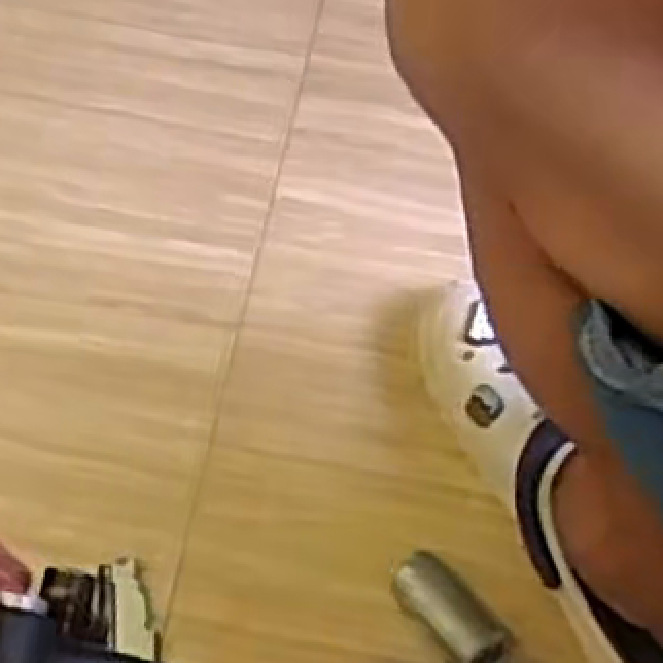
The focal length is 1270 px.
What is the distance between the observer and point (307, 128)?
0.88 meters

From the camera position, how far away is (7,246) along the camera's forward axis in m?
0.83

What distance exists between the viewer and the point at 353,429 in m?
0.79

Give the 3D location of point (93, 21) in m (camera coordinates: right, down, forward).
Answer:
(-0.173, -0.224, 0.901)

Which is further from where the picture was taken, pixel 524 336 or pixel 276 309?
pixel 276 309

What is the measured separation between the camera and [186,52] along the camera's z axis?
0.90m

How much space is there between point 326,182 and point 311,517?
23.4 centimetres

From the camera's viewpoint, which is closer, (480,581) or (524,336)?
(524,336)

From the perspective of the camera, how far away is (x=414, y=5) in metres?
0.39

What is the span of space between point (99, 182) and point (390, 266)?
0.20 meters

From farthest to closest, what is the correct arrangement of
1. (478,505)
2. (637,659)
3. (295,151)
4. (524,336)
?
1. (295,151)
2. (478,505)
3. (637,659)
4. (524,336)

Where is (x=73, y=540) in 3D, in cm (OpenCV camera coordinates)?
(-14.8, 11.7, 74.7)

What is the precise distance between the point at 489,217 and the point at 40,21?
55.1 centimetres

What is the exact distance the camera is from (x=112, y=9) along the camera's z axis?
2.983 feet

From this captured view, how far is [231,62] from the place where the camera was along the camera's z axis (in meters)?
0.90

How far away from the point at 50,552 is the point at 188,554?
0.08 metres

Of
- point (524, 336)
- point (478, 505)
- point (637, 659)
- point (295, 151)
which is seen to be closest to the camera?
point (524, 336)

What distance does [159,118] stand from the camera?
87.6 centimetres

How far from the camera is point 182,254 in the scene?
0.83m

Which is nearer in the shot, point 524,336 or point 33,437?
point 524,336

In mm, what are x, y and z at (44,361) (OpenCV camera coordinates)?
(-179, 18, 796)

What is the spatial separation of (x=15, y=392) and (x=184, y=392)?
103mm

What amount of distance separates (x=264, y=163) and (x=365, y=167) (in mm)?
70
